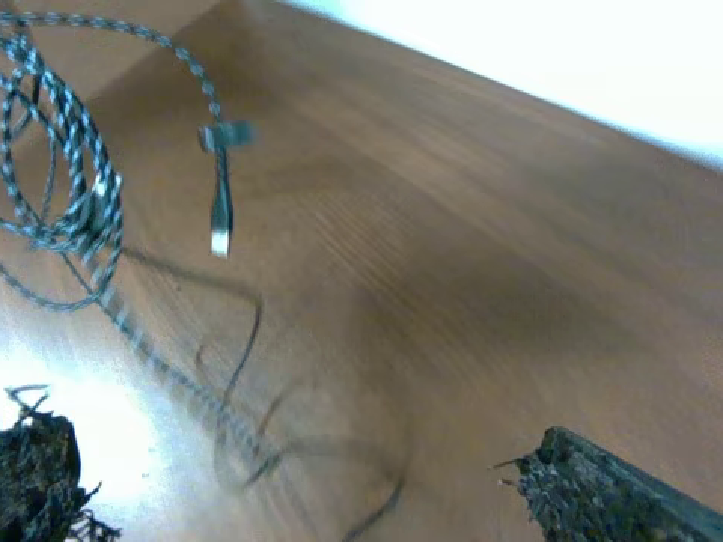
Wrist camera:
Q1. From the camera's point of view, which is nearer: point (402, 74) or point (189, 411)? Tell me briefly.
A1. Point (189, 411), I think.

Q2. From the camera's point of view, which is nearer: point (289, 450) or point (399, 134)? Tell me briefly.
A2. Point (289, 450), I think.

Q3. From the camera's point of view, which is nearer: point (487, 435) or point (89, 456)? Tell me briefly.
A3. Point (487, 435), I think.

